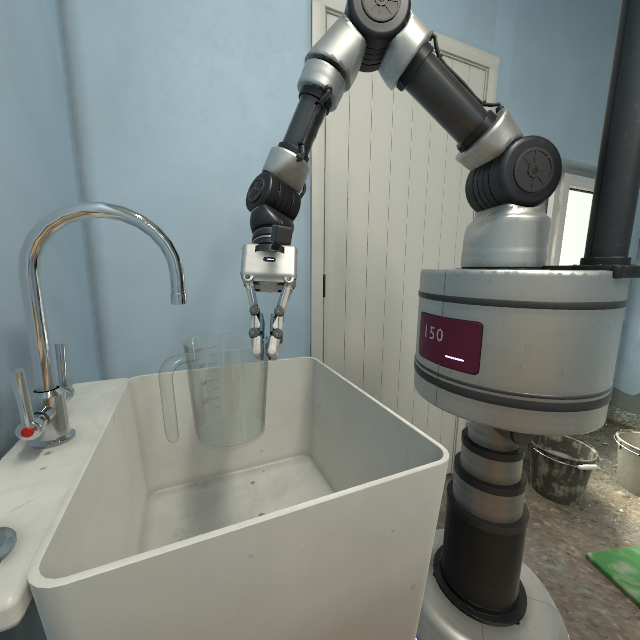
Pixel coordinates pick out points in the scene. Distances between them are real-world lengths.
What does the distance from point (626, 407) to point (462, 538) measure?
245.5cm

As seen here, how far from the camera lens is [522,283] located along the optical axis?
1.518ft

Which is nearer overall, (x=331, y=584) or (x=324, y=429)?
(x=331, y=584)

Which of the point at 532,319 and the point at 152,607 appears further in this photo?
the point at 532,319

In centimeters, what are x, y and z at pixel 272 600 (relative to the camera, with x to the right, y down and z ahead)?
(-5.5, 32.5, 35.7)

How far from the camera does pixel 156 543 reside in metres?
0.649

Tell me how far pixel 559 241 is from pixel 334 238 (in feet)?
5.062

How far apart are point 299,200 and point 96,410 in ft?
1.765

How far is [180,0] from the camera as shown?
897 millimetres

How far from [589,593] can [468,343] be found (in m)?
1.283

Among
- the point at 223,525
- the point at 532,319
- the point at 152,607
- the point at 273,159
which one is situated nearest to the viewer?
the point at 152,607

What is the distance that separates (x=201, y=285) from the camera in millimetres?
1039

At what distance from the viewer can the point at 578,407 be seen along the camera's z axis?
1.568ft

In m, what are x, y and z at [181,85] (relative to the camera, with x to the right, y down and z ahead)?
(-0.418, -0.708, 0.930)

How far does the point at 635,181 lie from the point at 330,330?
0.949 m

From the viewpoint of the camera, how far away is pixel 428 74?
50.2 cm

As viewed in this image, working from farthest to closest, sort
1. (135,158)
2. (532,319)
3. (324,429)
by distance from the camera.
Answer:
(135,158) > (324,429) > (532,319)

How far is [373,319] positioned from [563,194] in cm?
147.9

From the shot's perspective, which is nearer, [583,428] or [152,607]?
[152,607]

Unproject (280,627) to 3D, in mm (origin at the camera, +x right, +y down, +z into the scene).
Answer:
(-48, 370, 371)

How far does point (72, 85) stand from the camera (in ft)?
2.730

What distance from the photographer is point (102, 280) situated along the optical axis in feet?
3.041

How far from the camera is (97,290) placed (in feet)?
3.037
